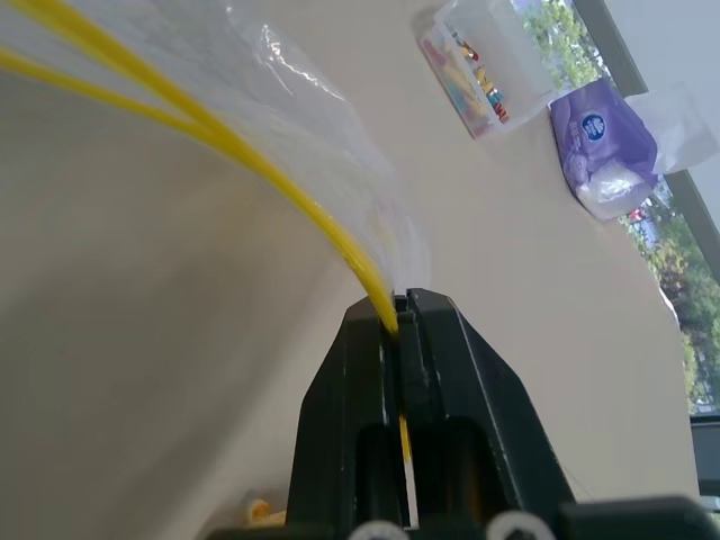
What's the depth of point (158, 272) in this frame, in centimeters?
~12.7 centimeters
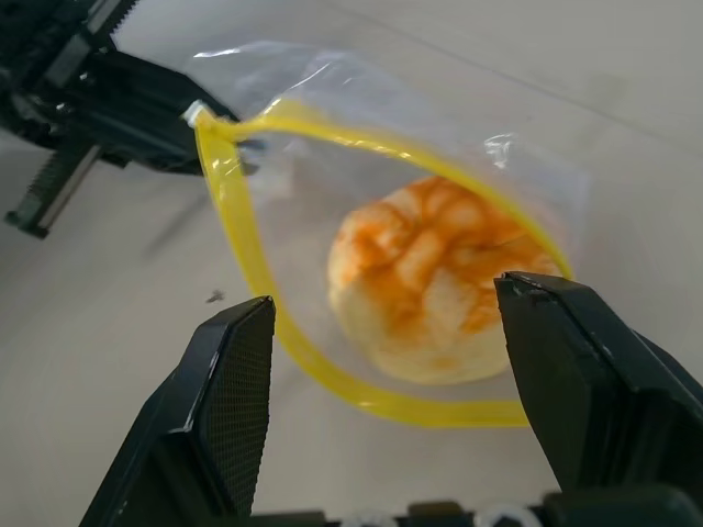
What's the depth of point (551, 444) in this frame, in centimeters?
~7.3 centimeters
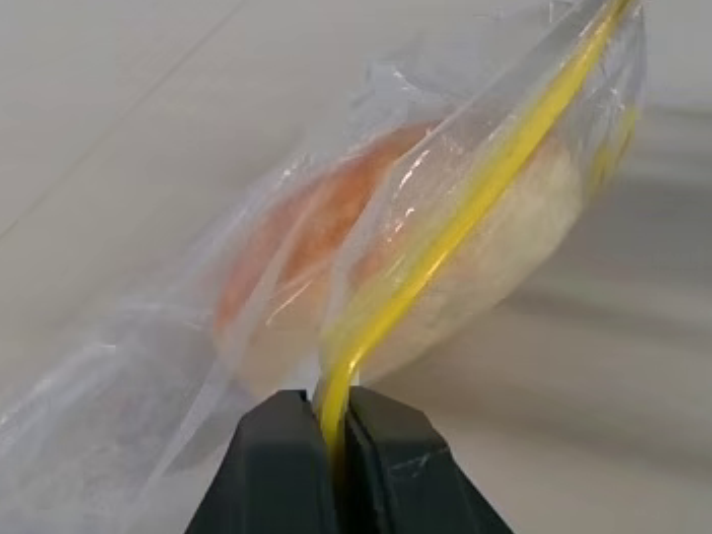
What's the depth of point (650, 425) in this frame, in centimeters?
~20.7 centimeters
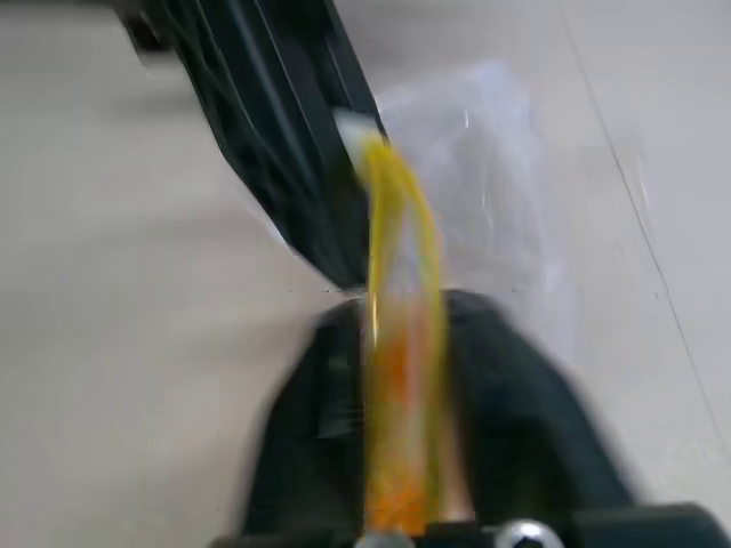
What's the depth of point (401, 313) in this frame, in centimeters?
~8.3 centimeters
